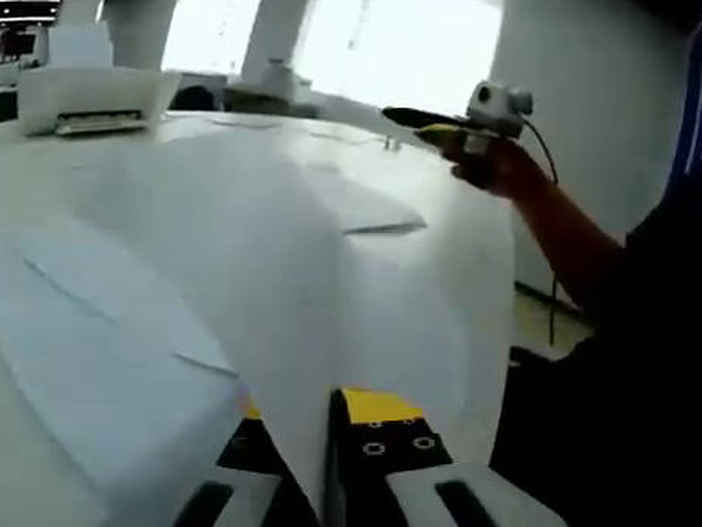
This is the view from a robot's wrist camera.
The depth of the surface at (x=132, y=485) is 9.2cm.
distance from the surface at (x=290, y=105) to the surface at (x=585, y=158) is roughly 227.6cm
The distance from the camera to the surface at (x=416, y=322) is 27.0cm.
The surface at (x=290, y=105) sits 230.3cm from the camera.
